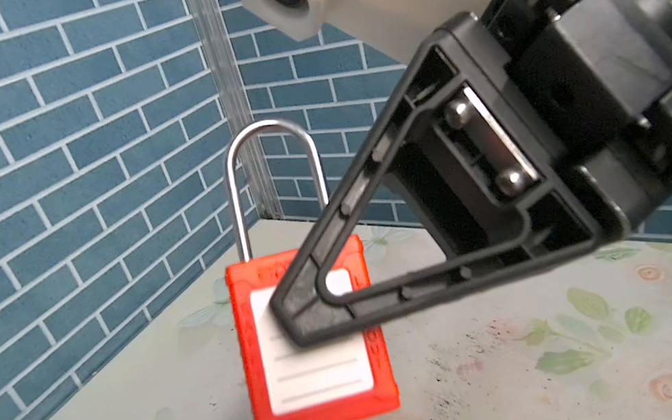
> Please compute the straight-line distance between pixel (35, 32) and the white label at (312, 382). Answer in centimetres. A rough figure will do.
60
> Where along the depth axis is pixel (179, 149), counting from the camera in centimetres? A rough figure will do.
72
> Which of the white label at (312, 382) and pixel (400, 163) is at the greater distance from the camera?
pixel (400, 163)
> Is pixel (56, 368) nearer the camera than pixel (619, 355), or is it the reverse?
pixel (619, 355)
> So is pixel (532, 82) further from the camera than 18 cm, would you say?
no
